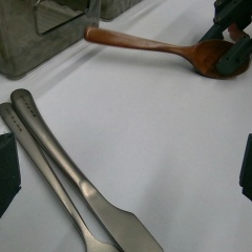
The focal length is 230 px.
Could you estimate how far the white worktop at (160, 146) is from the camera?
Around 0.180 meters

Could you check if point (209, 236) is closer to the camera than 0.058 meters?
No

